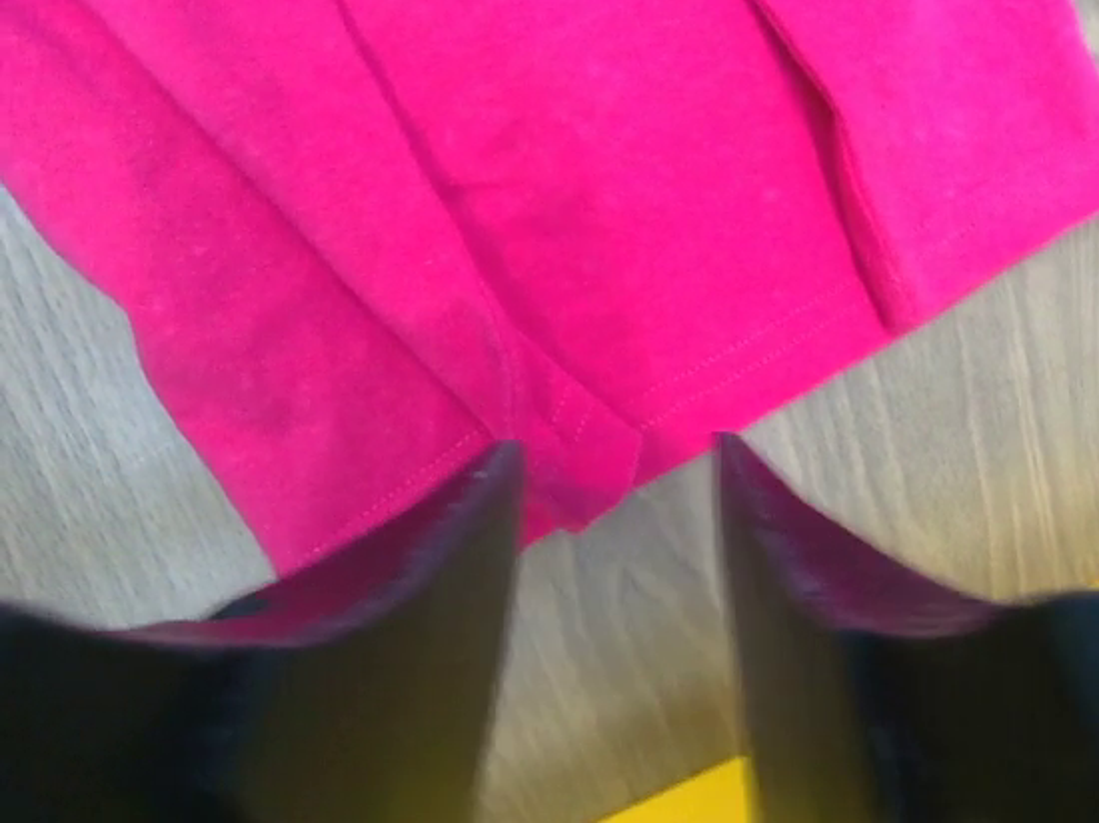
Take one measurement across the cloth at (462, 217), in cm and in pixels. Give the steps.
Real size ≈ 25.8 cm
Opposite edges: (30, 217), (1088, 217)
Apparent size = 1088 − 30 = 1058 px
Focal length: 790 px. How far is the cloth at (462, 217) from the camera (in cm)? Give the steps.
Distance = focal length × real size / apparent size = 790 × 25.8 / 1058 = 19.3 cm
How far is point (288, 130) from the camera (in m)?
0.171
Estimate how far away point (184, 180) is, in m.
0.168
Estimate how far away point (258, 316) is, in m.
0.174
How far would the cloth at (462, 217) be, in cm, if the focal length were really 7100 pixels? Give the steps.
Distance = focal length × real size / apparent size = 7100 × 25.8 / 1058 = 173.1 cm
